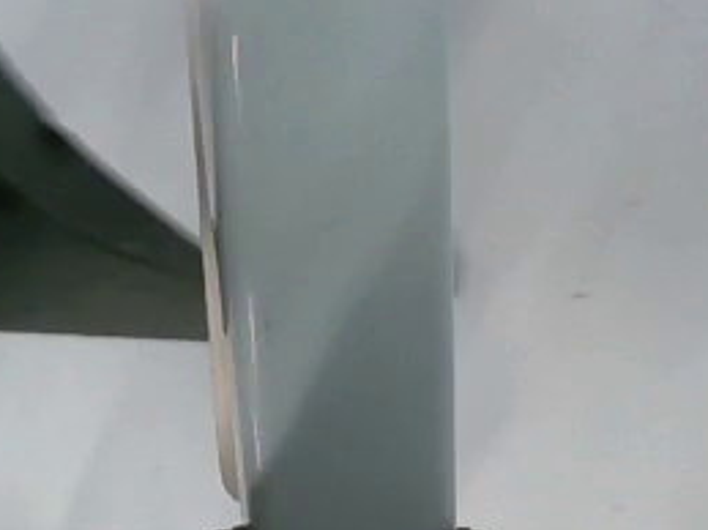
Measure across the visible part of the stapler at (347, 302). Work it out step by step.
Physical size ≈ 2.9 cm
Opposite edges: (209, 309), (450, 298)
Size in the image = √((450 − 209)² + (309 − 298)²) = 241 px
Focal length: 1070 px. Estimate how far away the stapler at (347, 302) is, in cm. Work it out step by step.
Depth = focal length × physical size / size in the image = 1070 × 2.9 / 241 = 12.9 cm
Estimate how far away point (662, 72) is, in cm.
26.9
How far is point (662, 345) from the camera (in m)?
0.266
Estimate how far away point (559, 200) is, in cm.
28.5
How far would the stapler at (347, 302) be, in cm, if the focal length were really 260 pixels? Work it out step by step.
Depth = focal length × physical size / size in the image = 260 × 2.9 / 241 = 3.1 cm
